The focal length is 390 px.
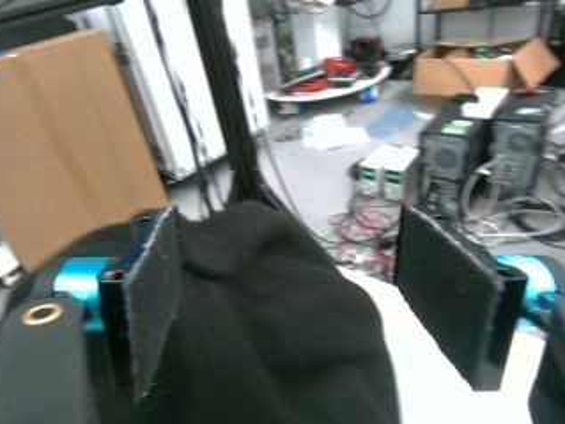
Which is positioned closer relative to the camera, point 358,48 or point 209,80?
point 209,80

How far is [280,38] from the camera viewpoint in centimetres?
289.4

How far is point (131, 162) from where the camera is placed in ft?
5.77

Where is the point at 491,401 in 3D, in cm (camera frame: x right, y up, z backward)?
(17.2, -15.7, -33.2)

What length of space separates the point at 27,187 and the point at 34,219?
0.14m

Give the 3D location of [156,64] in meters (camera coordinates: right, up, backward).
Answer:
(-0.568, 0.664, -1.691)

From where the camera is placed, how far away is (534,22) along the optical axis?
8.389ft

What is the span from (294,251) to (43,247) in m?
1.75

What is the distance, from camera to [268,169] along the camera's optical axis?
7.248ft

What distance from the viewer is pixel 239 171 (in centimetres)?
137.3

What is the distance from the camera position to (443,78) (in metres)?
2.33

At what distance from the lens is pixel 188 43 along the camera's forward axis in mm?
1732

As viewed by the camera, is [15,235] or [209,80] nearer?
[209,80]

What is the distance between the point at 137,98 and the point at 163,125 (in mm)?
171

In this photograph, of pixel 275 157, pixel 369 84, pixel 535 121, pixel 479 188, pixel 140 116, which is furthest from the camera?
pixel 369 84

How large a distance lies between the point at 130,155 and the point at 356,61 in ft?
6.30

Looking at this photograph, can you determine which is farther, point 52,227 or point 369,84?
point 369,84

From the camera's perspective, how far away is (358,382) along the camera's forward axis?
17.0cm

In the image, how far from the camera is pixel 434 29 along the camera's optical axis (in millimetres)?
2988

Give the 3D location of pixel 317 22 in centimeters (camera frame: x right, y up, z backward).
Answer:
(24.2, 132.1, -270.4)

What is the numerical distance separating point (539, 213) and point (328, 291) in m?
1.61

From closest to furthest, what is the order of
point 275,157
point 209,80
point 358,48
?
point 209,80 → point 275,157 → point 358,48

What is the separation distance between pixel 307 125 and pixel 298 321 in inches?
99.32
